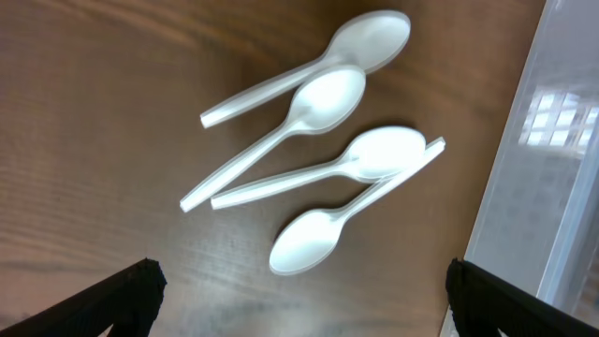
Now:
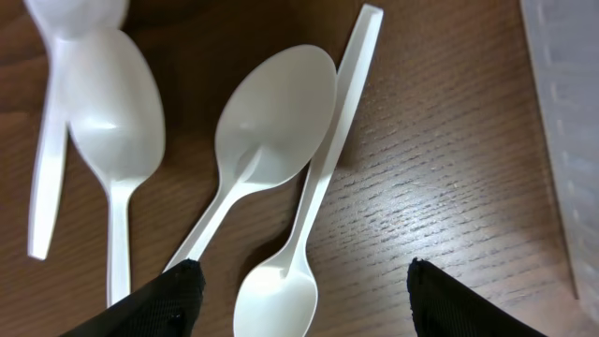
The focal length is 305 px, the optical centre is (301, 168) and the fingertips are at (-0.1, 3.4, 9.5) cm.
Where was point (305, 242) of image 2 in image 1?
[349, 214]
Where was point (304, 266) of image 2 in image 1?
[343, 224]
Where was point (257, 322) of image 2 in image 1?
[297, 241]
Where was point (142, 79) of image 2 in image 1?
[358, 99]
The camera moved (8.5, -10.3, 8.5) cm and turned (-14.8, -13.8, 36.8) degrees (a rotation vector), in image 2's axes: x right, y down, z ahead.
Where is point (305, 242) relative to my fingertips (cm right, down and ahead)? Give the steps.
In image 1: (349, 214)
Lens distortion: small
With the camera's turn undone = (349, 214) rotated by (14.8, 13.8, -36.8) degrees = (419, 75)
Parallax in y = 75 − 242 = -167 px
Pixels from centre = 75 − 168 = -93 px
Depth = (focal length × move down − pixels from centre × move ahead) / parallax = (305 × (-10.3) − (-93) × 8.5) / (-167) = (-3141.5 − (-790.5)) / (-167) = -2351 / (-167) = 14.1 cm
Right of the camera = (x − centre x) × depth / focal length = (305 − 301) × 14.1 / 305 = 0.2 cm
Down from the camera = (y − centre y) × depth / focal length = (242 − 168) × 14.1 / 305 = 3.4 cm
Offset = (right, down, depth) − fingertips = (0.2, 3.4, 14.1) − (-0.1, 3.4, 9.5) = (0.3, 0.0, 4.6) cm
Would the fingertips close on that exact spot? no
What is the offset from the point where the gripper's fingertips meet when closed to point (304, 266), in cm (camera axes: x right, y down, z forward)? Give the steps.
In image 1: (343, 224)
Lens distortion: small
With the camera's turn undone = (343, 224) rotated by (14.8, 13.8, -36.8) degrees = (419, 88)
Parallax in y = 88 − 266 = -178 px
Pixels from centre = 88 − 168 = -80 px
Depth = (focal length × move down − pixels from centre × move ahead) / parallax = (305 × (-10.3) − (-80) × 8.5) / (-178) = (-3141.5 − (-680)) / (-178) = -2461.5 / (-178) = 13.8 cm
Right of the camera = (x − centre x) × depth / focal length = (304 − 301) × 13.8 / 305 = 0.1 cm
Down from the camera = (y − centre y) × depth / focal length = (266 − 168) × 13.8 / 305 = 4.4 cm
Offset = (right, down, depth) − fingertips = (0.1, 4.4, 13.8) − (-0.1, 3.4, 9.5) = (0.2, 1.0, 4.3) cm
Would the fingertips close on that exact spot? no
